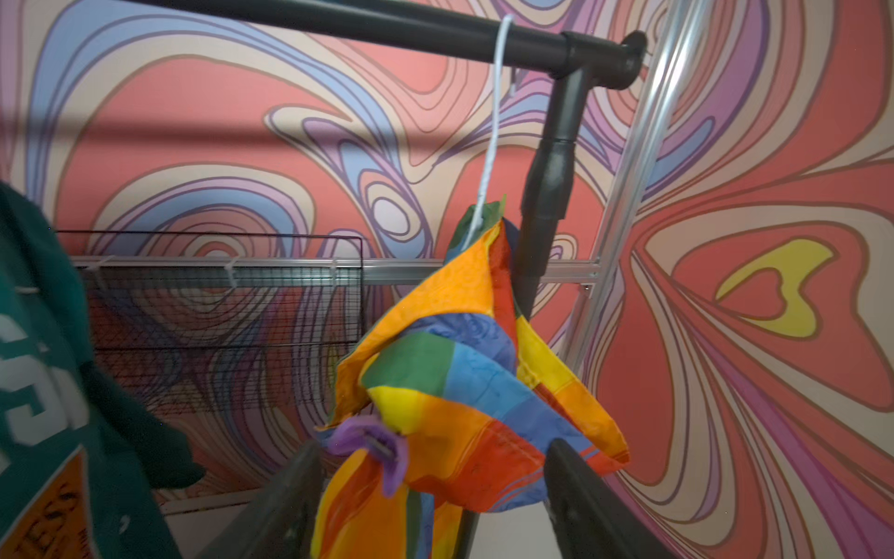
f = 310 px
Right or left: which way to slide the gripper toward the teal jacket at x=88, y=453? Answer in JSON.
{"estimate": "left"}

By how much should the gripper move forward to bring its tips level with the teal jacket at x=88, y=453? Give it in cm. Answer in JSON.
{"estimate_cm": 7.4}

